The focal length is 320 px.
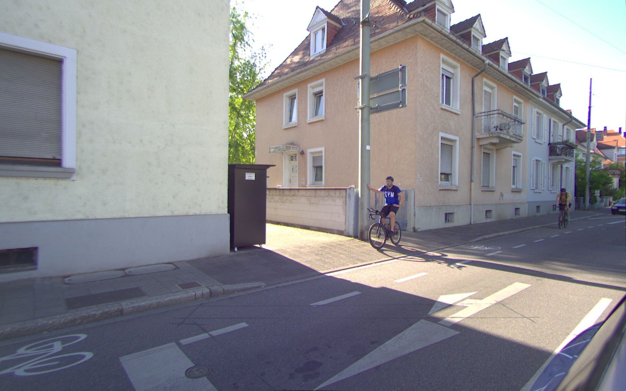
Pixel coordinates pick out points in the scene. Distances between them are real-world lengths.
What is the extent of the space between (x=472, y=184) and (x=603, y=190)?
3390 centimetres

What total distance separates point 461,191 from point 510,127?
418cm

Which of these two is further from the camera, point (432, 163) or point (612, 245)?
point (432, 163)

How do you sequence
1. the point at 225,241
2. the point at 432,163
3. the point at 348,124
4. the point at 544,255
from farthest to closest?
1. the point at 348,124
2. the point at 432,163
3. the point at 544,255
4. the point at 225,241

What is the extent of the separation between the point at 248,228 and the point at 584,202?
120 ft

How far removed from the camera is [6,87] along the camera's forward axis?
5002 millimetres

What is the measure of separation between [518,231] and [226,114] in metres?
12.3

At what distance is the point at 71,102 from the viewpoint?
17.6 feet

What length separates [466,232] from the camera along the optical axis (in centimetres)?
1173

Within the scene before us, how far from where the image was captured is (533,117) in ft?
67.8

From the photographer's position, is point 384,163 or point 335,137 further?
point 335,137

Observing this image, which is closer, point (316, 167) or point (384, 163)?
point (384, 163)

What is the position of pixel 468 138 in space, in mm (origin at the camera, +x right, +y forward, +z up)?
(7300, 14834, 2350)

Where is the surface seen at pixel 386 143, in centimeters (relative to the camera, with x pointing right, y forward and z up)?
(318, 1316, 190)

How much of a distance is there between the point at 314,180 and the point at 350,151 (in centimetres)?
302

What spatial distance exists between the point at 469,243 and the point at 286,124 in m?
11.6

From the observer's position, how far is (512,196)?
18.5 meters

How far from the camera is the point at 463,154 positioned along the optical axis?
14.5 meters

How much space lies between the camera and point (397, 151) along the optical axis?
12774 mm

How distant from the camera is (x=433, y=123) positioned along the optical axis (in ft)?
42.0

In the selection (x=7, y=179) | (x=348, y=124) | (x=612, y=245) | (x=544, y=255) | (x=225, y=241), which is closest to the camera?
(x=7, y=179)

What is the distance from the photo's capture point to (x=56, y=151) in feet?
17.7

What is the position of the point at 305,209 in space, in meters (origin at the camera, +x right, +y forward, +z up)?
(-0.13, 11.71, -0.61)
